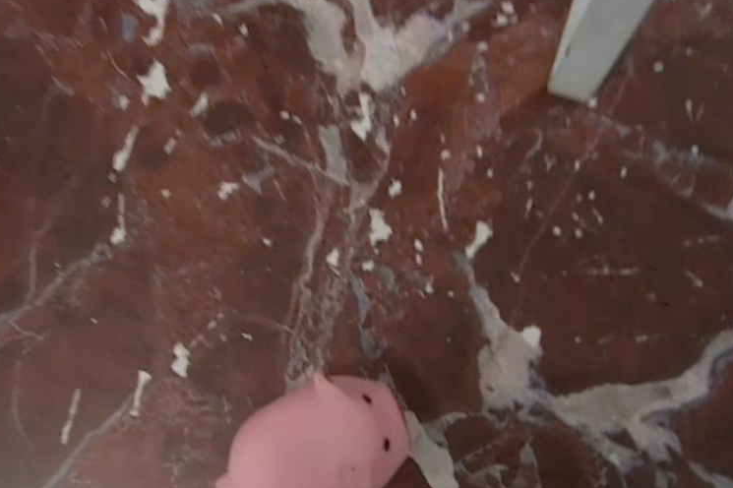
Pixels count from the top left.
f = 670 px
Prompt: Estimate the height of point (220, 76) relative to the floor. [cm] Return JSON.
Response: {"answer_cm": 0.0}

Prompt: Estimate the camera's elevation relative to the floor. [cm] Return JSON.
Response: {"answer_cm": 18.8}

